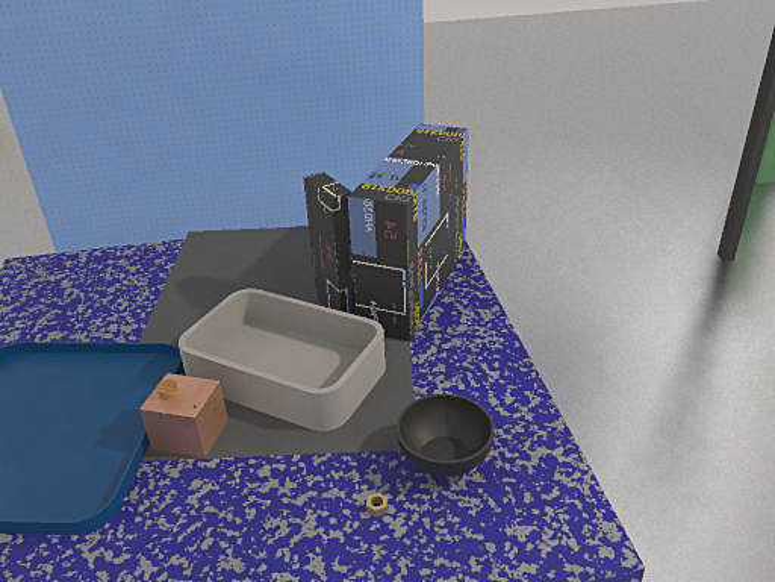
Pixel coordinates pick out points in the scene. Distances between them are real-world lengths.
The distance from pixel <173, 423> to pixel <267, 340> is 20.5 cm.
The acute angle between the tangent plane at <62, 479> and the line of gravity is 90°.
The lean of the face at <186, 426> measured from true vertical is 0°.
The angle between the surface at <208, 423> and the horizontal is 90°.
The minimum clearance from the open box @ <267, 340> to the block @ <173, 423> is 2.8 cm.
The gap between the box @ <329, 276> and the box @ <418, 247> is 0.9 cm.
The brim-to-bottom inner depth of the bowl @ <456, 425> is 4.0 cm.
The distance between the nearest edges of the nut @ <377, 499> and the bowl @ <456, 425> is 4.2 cm.
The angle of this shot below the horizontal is 33°.
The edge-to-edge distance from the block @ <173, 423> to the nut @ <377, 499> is 19.0 cm.
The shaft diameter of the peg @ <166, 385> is 2.2 cm.
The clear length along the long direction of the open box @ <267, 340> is 20.9 cm.
